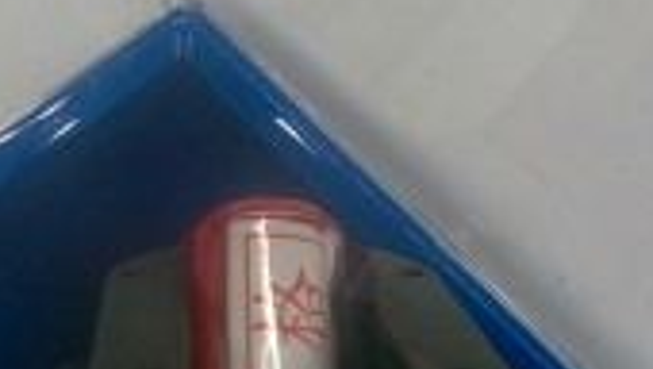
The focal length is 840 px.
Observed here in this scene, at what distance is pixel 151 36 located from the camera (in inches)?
6.05

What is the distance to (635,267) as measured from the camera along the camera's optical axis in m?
0.169

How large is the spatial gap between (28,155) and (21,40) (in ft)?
0.132

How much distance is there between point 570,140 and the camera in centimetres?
17.9

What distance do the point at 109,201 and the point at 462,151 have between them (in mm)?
73

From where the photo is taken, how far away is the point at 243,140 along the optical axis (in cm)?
14.9

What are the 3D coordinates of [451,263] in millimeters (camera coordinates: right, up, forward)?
(20, -13, 142)

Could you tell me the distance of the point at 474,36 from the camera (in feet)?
0.613

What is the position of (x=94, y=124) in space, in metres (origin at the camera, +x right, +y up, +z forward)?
(-0.041, 0.011, 0.145)

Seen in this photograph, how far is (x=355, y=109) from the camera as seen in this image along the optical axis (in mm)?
174

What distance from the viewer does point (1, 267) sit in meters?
0.131

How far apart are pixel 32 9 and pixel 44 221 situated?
0.059m

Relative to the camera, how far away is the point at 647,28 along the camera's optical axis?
0.195 metres

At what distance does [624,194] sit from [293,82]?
6.8 cm

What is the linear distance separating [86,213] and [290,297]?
60 mm

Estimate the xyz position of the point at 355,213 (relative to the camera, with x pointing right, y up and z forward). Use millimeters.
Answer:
(4, -5, 146)

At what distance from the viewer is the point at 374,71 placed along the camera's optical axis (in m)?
0.179
